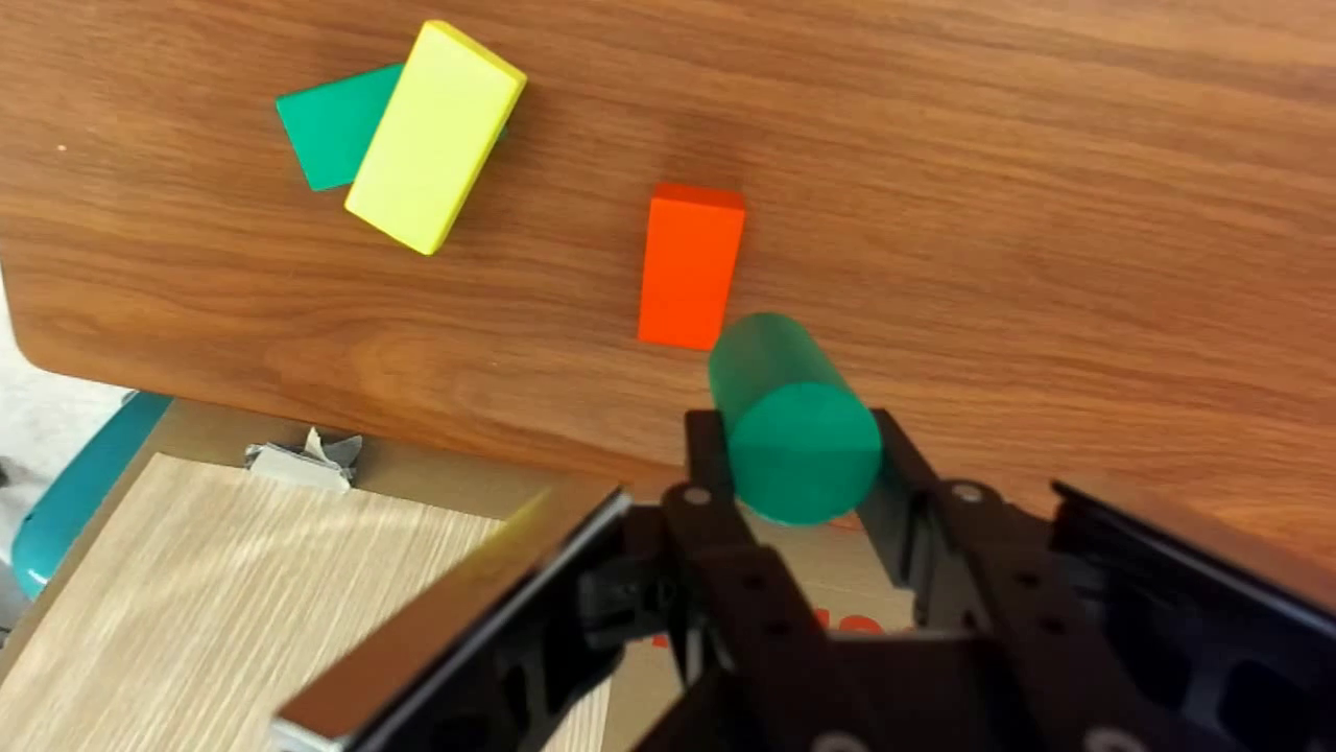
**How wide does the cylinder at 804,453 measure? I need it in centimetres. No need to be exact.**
~3 centimetres.

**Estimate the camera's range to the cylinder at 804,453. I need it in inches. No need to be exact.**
~6 inches.

